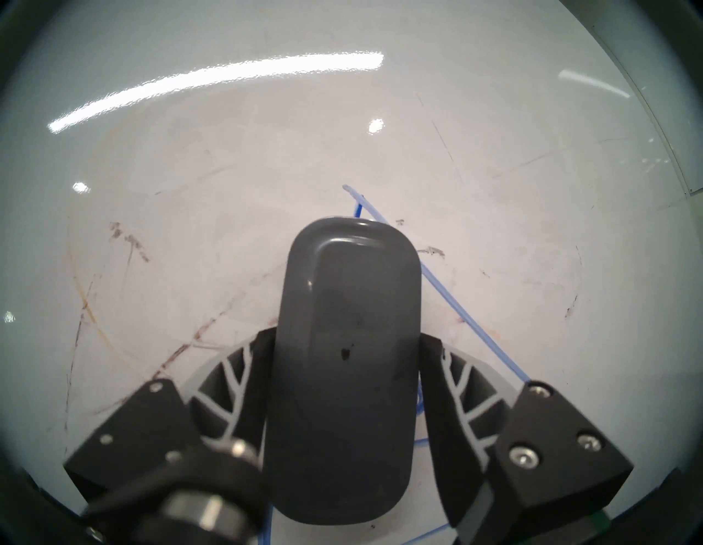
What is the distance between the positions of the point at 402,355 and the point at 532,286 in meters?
0.109

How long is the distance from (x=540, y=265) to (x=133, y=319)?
225 mm

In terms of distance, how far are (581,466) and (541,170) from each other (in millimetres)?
199

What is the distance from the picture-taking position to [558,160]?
0.609 ft

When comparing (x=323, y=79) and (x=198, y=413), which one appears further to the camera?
(x=323, y=79)

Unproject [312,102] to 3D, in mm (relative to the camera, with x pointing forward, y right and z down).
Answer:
(149, -22, -98)

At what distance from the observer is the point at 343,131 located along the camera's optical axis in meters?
0.149

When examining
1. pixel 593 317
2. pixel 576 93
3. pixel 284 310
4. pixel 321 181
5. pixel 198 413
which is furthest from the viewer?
pixel 576 93

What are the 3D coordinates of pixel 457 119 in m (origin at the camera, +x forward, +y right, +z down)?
(0.170, 0.073, -0.102)

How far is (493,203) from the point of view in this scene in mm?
161

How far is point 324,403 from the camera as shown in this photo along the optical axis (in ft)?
0.301

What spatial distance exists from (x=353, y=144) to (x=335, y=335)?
0.355 ft

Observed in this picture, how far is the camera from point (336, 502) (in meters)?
0.086

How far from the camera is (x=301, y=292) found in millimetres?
98

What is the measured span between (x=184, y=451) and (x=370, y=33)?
9.85 inches

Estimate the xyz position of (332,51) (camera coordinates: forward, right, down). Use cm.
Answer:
(16.1, -1.1, -14.6)

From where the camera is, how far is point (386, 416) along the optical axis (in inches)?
3.74

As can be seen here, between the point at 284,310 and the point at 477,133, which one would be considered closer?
the point at 284,310

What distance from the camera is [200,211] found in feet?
0.404

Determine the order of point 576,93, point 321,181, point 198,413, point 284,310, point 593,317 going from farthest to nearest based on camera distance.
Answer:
point 576,93, point 593,317, point 321,181, point 284,310, point 198,413

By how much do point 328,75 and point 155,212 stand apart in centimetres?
12.9

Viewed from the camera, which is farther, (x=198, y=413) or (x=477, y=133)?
(x=477, y=133)

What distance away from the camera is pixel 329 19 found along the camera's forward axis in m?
0.168
